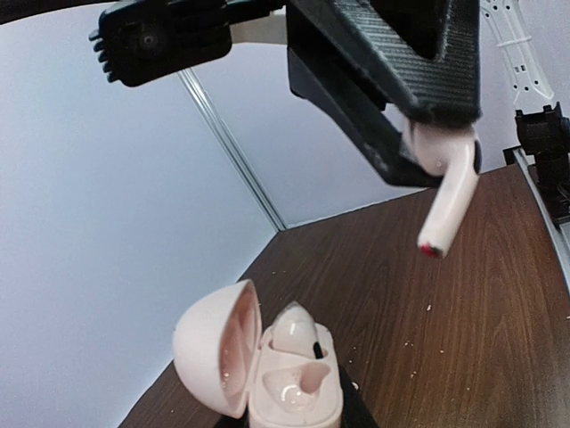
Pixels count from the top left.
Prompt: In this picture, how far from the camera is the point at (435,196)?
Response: 23.4 inches

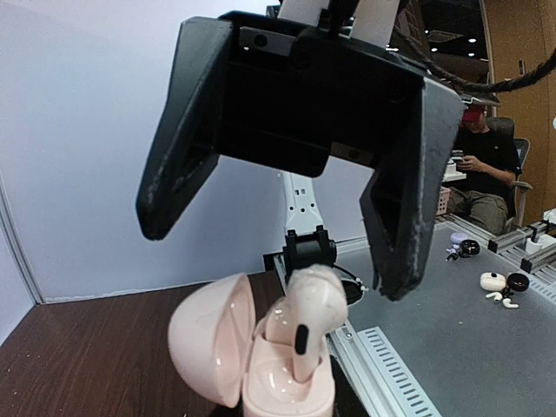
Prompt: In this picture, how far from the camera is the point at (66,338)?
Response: 18.4 inches

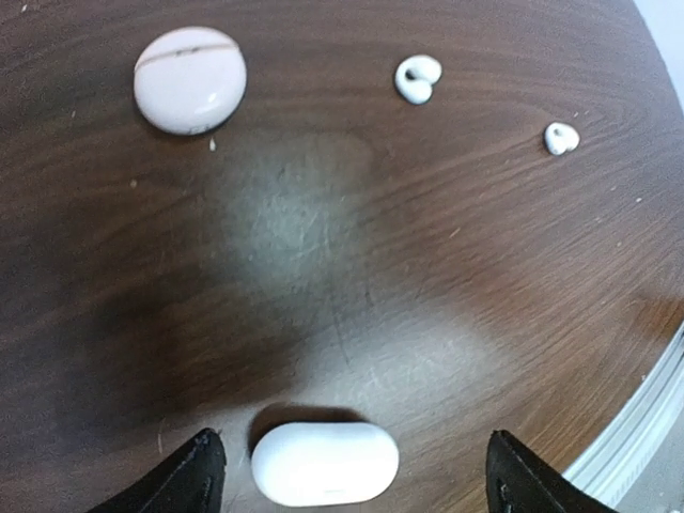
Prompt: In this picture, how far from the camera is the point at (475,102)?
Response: 7.9 inches

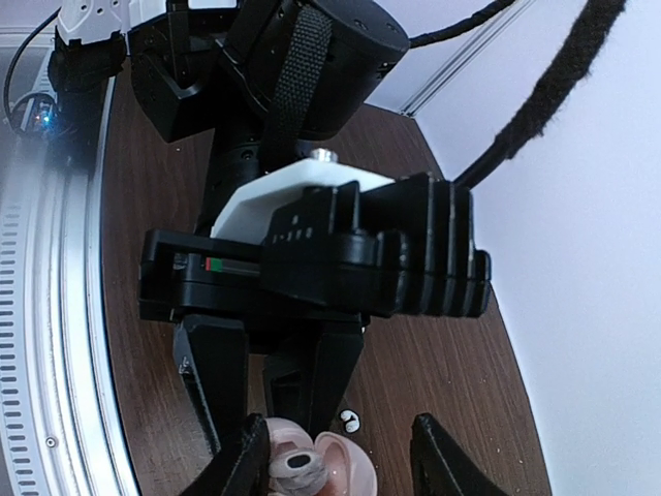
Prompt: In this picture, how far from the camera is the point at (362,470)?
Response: 3.8 inches

